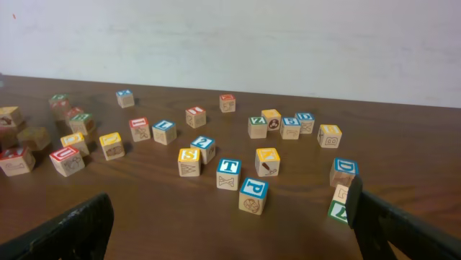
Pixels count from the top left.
Which way should I push the block @ (255, 187) to get it farther from the yellow-faced cube @ (111, 140): left or right, from the camera's view?
[A] right
[B] left
[A] right

If this photo were printed on thin paper and viewed through the back against a light, would the yellow-faced cube @ (111, 140) appear to the right or left of the block @ (255, 187)?
[A] left
[B] right
[B] right

Using screen coordinates where y increases downward, is the dy needed to move a cursor from the yellow-faced cube @ (111, 140) to the block @ (255, 187) positive or negative?
[A] positive
[B] negative
[A] positive

Scanning the photo from top to bottom, do you reach the yellow-faced cube @ (111, 140) after the block @ (255, 187)?
[A] yes
[B] no
[B] no

